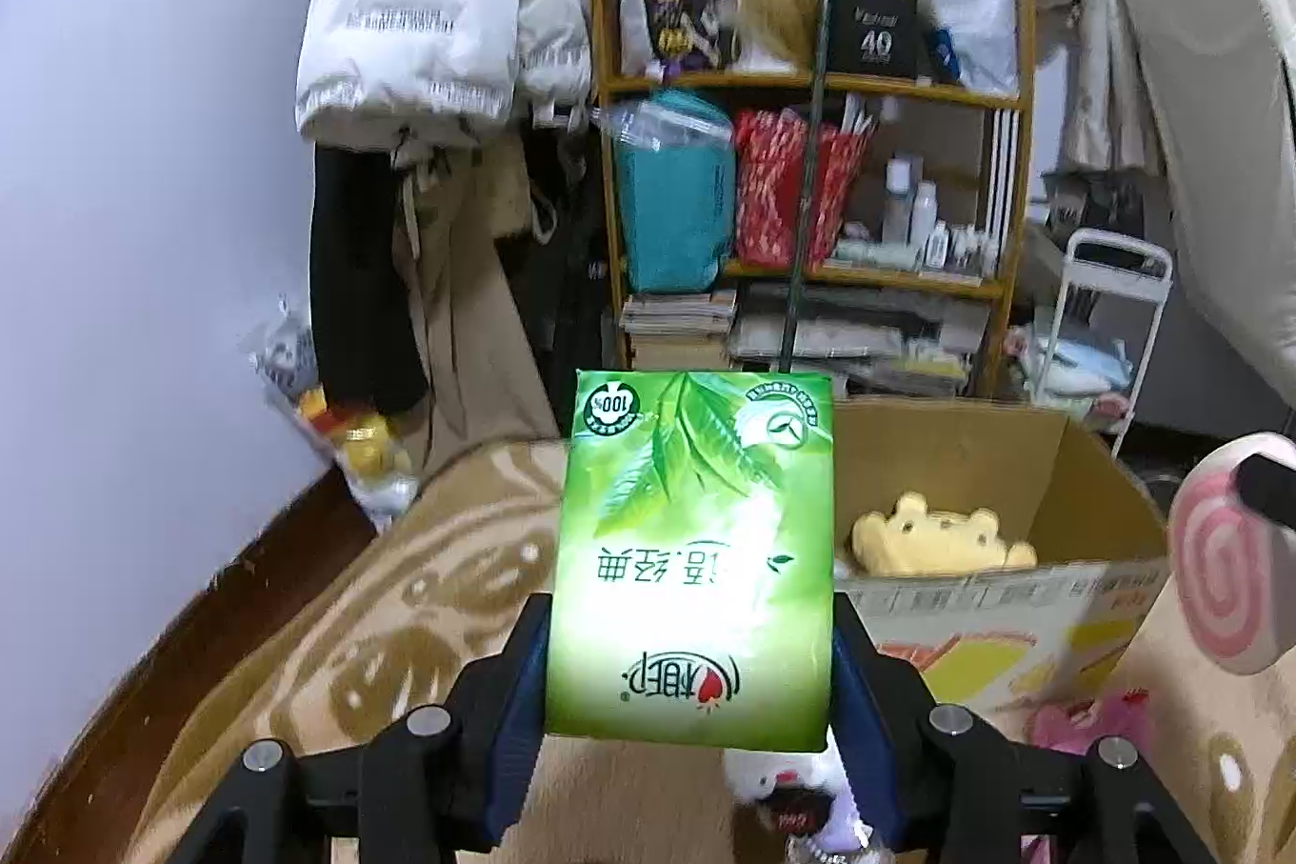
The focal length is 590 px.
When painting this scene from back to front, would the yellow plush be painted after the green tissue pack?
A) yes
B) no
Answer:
B) no
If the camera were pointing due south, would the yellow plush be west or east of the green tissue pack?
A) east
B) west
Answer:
B) west
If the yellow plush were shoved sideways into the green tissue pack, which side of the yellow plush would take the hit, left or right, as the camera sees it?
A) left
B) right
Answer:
A) left
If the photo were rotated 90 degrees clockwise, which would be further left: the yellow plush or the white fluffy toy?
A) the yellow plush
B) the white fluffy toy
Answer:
B) the white fluffy toy
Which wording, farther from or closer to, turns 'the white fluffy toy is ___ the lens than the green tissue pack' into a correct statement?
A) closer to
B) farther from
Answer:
B) farther from
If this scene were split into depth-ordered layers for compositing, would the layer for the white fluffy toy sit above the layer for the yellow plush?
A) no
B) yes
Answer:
B) yes
